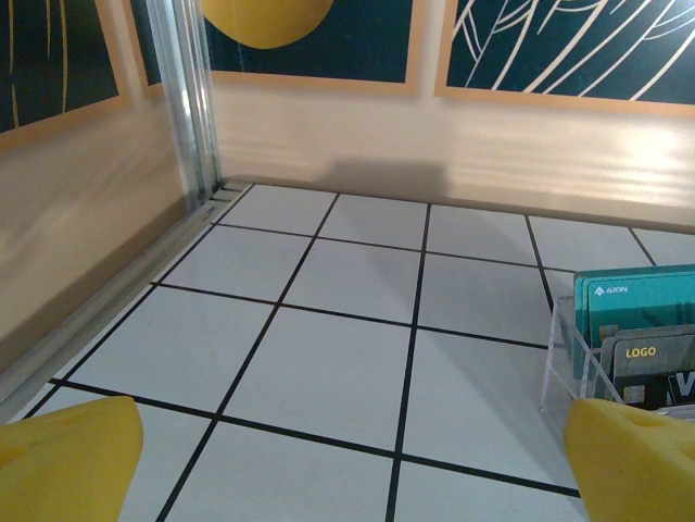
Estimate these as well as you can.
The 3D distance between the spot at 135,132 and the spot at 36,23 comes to 5 in.
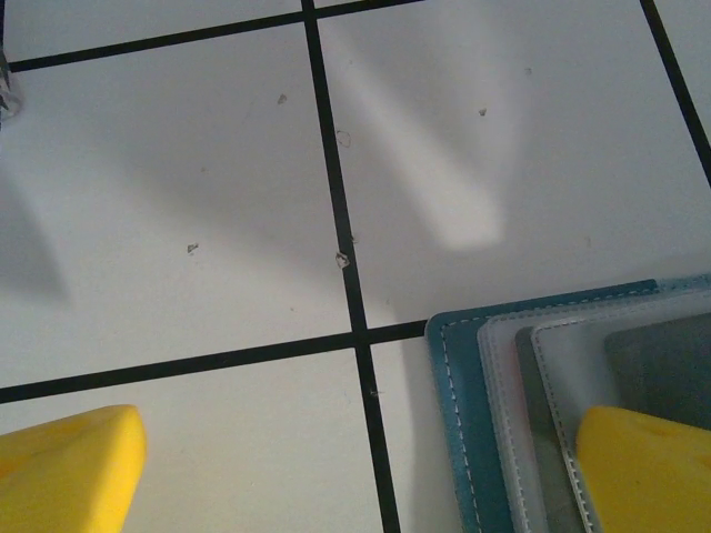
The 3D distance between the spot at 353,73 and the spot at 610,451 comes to 5 in.
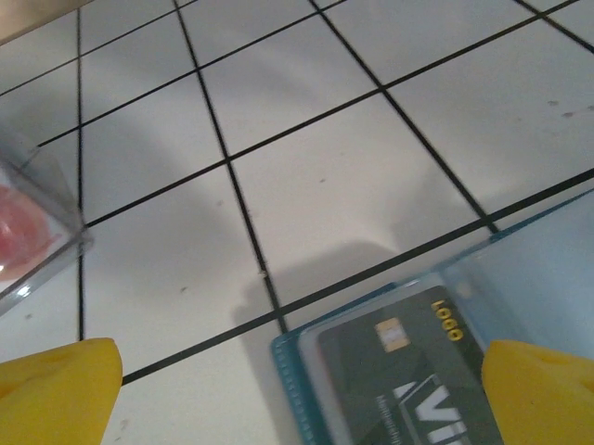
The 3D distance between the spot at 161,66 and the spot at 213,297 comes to 8 in.
